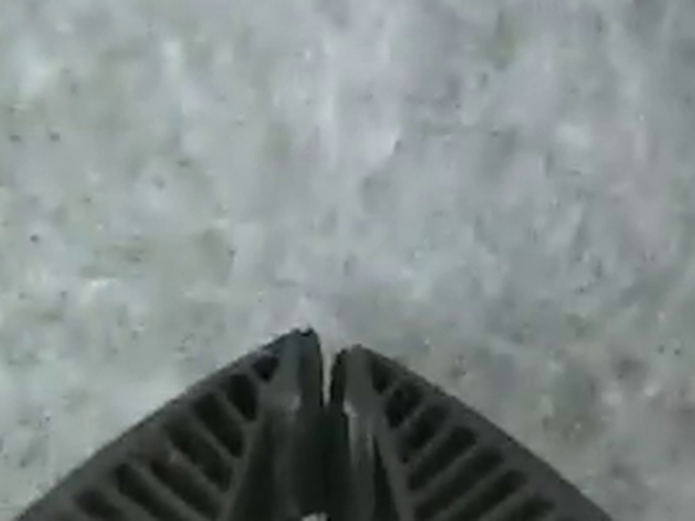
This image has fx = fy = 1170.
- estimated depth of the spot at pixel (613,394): 14.0 centimeters
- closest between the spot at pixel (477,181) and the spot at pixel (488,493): The spot at pixel (488,493)
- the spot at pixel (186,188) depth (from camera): 13.2 centimeters
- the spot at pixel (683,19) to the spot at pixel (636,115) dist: 1.3 centimeters
